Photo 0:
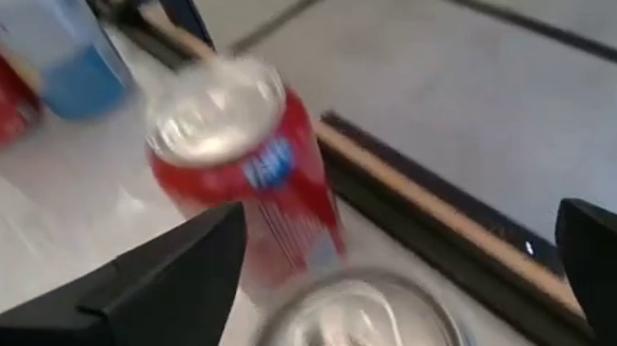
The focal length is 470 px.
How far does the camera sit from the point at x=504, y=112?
approx. 145.6 cm
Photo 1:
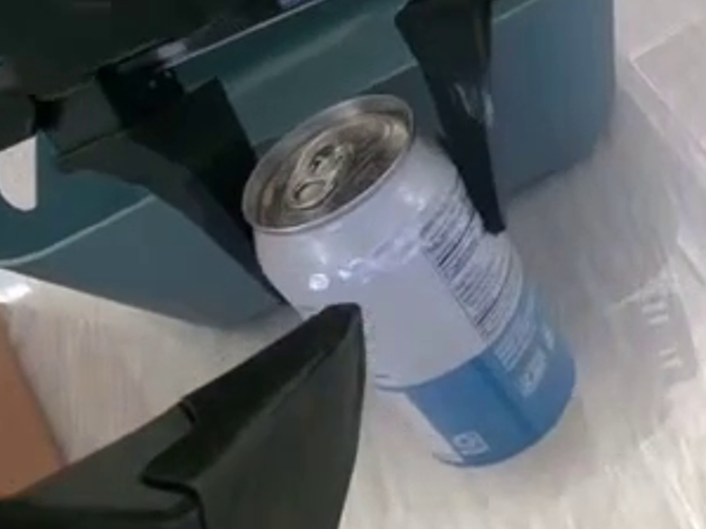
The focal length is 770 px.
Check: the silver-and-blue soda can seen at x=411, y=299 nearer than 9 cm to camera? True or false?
false
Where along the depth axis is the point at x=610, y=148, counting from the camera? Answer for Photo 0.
approx. 129.4 cm
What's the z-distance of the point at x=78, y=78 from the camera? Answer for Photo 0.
approx. 36.8 cm
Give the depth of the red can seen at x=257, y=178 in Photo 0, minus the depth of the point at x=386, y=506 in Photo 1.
-14.1 cm
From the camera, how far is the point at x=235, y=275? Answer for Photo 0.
approx. 10.3 cm
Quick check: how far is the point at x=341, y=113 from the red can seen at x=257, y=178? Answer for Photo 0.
approx. 142.8 cm
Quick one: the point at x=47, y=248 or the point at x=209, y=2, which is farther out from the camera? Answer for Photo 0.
the point at x=209, y=2
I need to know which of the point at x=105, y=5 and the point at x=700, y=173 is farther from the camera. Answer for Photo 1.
the point at x=700, y=173
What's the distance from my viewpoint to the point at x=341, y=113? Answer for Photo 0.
approx. 158.7 cm
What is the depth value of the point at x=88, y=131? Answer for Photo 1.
approx. 21.5 cm
